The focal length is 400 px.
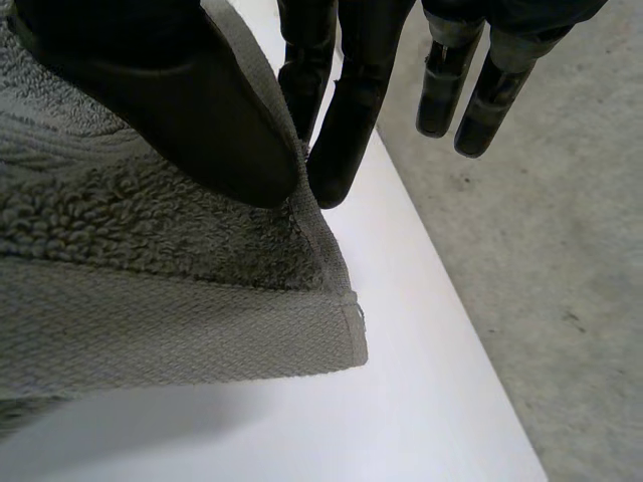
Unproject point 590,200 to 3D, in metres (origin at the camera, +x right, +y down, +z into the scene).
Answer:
(0.306, -0.042, 0.440)

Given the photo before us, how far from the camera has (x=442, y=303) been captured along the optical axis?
1.536 ft

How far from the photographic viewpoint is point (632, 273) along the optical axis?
420 mm

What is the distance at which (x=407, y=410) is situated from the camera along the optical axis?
0.316m

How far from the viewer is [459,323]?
48.0cm

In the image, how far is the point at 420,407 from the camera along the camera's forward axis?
13.06 inches

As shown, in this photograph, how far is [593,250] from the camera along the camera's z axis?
17.29 inches

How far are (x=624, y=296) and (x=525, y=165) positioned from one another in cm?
17.9

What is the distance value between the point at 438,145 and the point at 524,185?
0.121 m

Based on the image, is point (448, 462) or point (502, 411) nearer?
point (448, 462)

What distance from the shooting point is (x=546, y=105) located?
0.462 m

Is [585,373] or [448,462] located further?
[585,373]

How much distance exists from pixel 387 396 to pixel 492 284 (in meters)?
0.263

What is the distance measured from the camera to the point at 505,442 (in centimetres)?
42.4

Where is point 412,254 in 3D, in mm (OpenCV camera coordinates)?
(111, 20, 468)

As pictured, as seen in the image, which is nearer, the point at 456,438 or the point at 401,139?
the point at 456,438

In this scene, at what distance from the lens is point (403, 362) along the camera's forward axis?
0.345m

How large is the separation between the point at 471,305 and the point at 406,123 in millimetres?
265

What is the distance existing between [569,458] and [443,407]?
22.5 cm

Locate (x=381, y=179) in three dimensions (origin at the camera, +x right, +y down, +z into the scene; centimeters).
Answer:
(8.0, -7.4, 50.3)

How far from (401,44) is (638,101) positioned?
0.966ft
